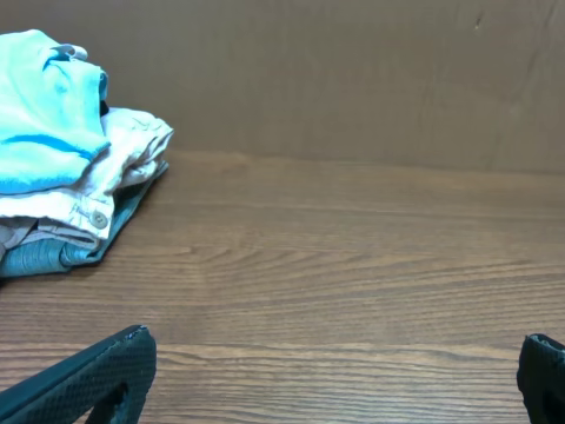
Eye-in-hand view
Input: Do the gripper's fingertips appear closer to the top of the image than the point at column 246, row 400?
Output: Yes.
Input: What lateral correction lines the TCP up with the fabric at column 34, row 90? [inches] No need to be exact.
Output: About 10 in to the left.
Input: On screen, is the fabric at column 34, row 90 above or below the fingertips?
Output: In the picture, the fabric at column 34, row 90 is above the fingertips.
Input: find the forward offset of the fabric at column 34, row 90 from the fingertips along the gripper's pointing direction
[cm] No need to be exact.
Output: 26 cm forward.
